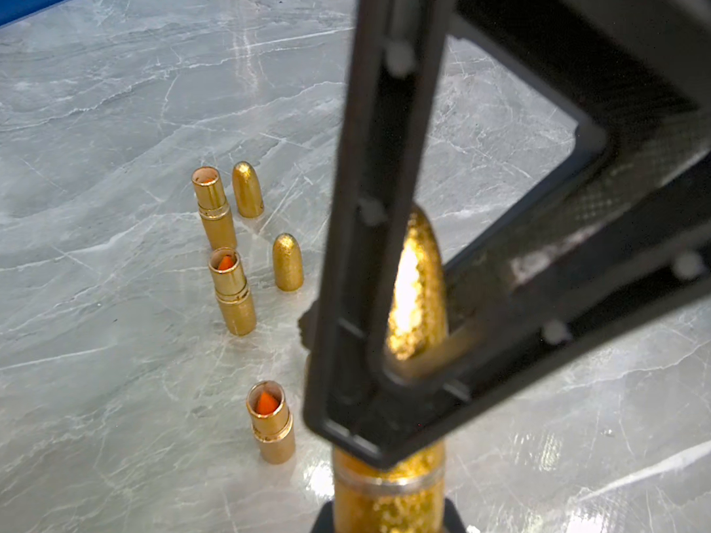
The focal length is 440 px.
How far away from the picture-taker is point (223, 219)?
295 millimetres

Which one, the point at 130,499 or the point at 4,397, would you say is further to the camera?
the point at 4,397

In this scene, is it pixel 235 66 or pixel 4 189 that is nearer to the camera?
pixel 4 189

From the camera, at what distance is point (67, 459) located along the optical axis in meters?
0.235

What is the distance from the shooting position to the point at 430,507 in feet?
0.226

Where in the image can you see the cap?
[414,288]

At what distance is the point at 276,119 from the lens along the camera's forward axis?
411mm

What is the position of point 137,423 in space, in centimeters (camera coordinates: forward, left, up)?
(24.5, 11.5, -7.9)

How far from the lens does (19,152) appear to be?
0.369 meters

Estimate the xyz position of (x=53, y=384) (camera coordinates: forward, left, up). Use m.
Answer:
(0.258, 0.165, -0.061)

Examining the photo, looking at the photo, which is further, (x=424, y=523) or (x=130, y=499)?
(x=130, y=499)

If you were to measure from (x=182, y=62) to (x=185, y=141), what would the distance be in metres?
0.122

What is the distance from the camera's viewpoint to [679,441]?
0.247m

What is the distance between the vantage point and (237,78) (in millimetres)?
448

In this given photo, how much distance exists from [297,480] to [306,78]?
1.184ft

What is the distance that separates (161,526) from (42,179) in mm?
264

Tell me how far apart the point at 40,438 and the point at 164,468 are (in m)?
0.067

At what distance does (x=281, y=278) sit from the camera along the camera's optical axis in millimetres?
294
